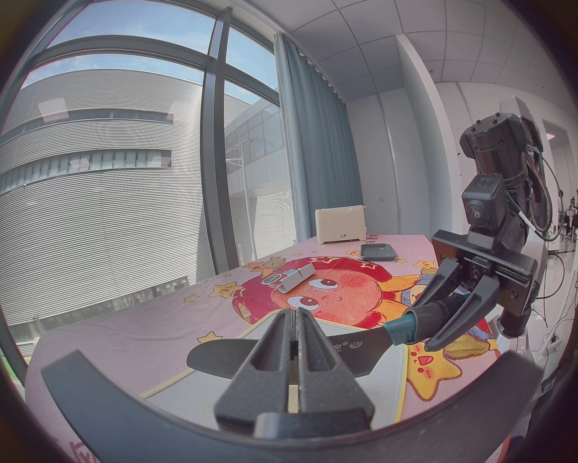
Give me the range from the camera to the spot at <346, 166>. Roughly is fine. About 219 centimeters.
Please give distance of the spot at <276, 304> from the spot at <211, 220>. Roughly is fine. About 69 centimeters.
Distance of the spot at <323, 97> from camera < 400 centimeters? Yes.
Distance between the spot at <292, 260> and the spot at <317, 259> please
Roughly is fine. About 8 centimeters.
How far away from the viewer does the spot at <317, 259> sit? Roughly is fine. About 51 centimeters.
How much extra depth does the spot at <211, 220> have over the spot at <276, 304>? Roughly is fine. About 54 centimeters.
